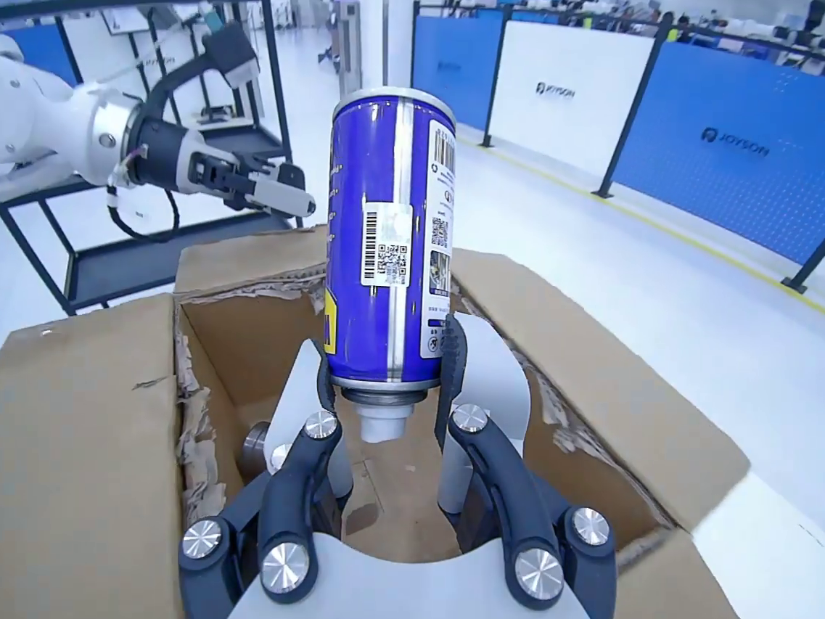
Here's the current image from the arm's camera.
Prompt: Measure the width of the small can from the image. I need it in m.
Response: Approximately 0.040 m

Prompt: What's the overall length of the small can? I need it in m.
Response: Approximately 0.099 m

